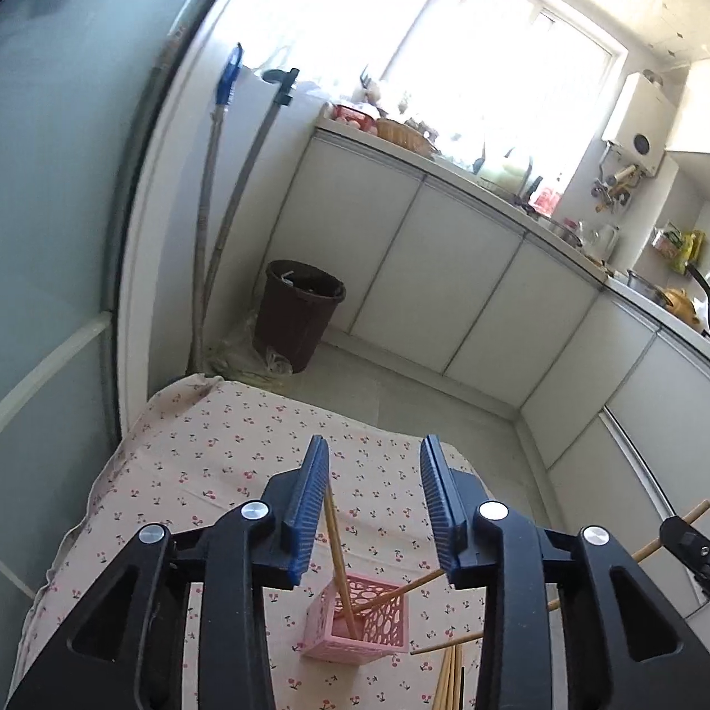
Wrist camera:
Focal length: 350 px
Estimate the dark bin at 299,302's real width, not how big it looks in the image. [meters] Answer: about 0.211 m
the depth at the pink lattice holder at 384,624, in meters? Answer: about 0.269 m
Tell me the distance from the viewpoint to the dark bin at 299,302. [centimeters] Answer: about 93.8 cm
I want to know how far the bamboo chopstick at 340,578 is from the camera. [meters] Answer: about 0.259 m
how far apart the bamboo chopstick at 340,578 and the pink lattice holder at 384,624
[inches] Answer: about 3.1 in
